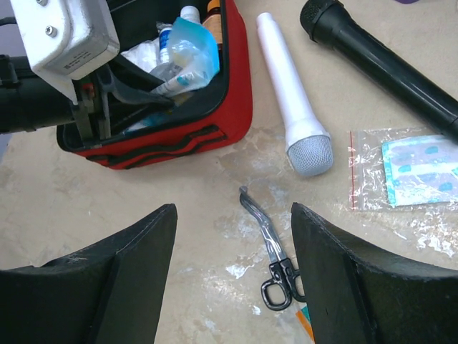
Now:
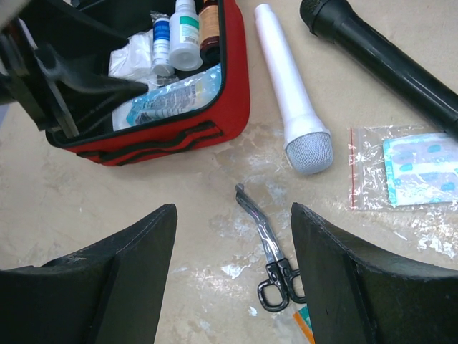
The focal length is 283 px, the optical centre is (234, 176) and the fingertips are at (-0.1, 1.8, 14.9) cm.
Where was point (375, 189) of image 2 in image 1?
[375, 190]
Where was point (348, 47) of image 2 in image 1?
[347, 53]
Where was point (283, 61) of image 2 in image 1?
[284, 68]
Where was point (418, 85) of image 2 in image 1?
[415, 89]
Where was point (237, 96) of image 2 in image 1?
[240, 101]
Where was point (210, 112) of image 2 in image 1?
[213, 117]
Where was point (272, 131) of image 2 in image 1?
[274, 135]
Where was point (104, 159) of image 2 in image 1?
[112, 163]
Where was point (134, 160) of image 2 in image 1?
[140, 163]
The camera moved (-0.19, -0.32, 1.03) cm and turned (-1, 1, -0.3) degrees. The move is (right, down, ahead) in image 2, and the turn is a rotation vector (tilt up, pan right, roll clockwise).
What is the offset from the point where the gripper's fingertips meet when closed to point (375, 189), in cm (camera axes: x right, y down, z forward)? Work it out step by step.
Match in image 1: (375, 190)
Lens distortion: small
Without the rotation = (375, 190) rotated by (1, -1, 0.3) degrees = (369, 186)
Parallax in x = 369 − 375 = -6 px, too small to triangulate
Depth ≈ 28.6 cm
Right of the camera ≈ 14.4 cm
Down from the camera ≈ 1.3 cm
Offset = (right, down, depth) − fingertips = (14.4, 1.3, 28.6) − (-0.1, 1.8, 14.9) = (14.5, -0.5, 13.7) cm
Is that point where the fingertips would close? no
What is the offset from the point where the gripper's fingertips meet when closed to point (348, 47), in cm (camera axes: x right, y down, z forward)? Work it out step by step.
Match in image 1: (347, 53)
Lens distortion: small
Without the rotation = (347, 53) rotated by (1, -1, 0.3) degrees = (343, 49)
Parallax in x = 343 − 348 = -5 px, too small to triangulate
Depth ≈ 30.7 cm
Right of the camera ≈ 12.5 cm
Down from the camera ≈ -14.1 cm
Offset = (right, down, depth) − fingertips = (12.5, -14.1, 30.7) − (-0.1, 1.8, 14.9) = (12.6, -15.9, 15.8) cm
Is that point where the fingertips would close? no
